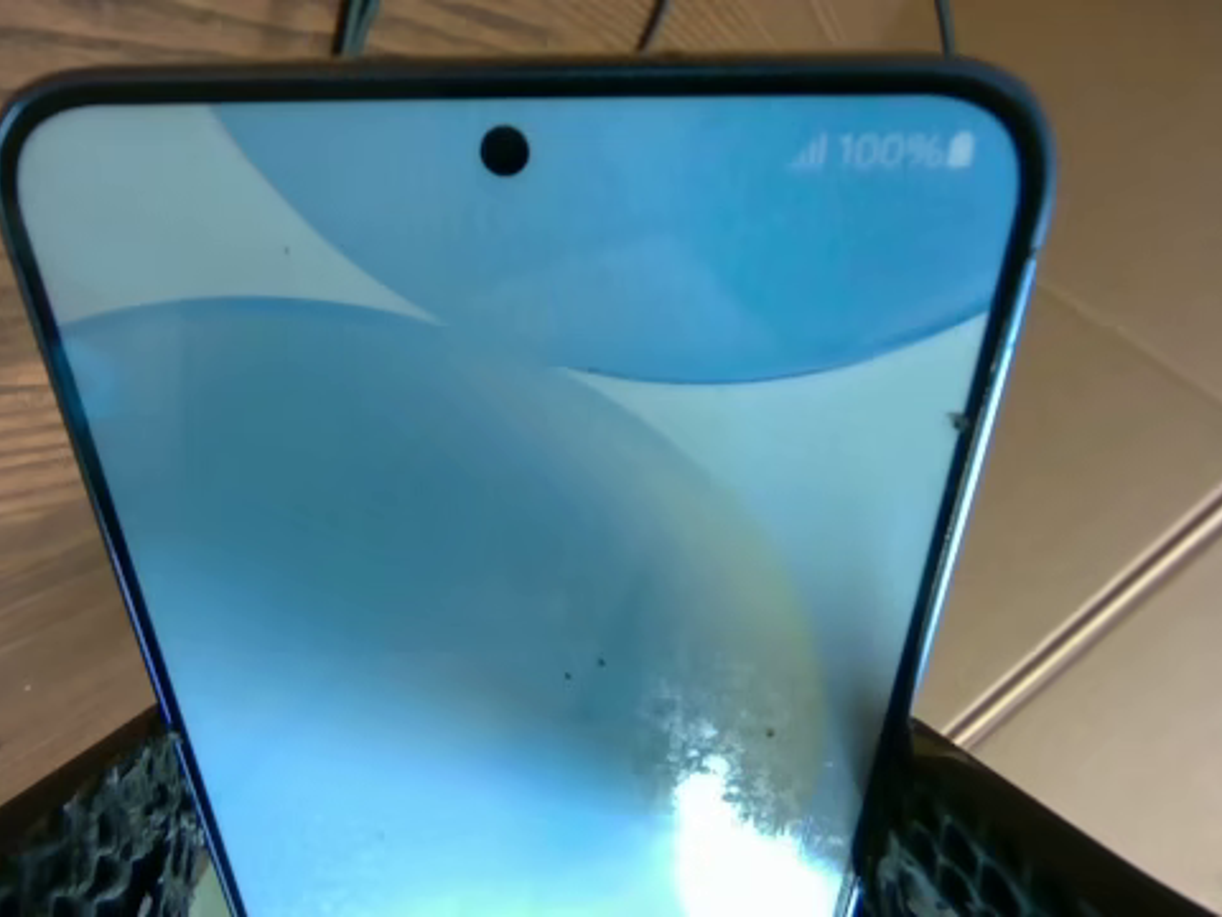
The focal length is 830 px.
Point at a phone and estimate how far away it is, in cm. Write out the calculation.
Location: (528, 340)
Endpoints: (90, 494), (973, 486)
Span in pixels = √((973 - 90)² + (494 - 486)²) = 883 px
Actual span ≈ 7.5 cm
Depth = focal length · actual span / span in pixels = 830 · 7.5 / 883 = 7.0 cm
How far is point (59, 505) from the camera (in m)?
0.232
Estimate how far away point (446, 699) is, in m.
0.082
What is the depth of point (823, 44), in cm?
54.1
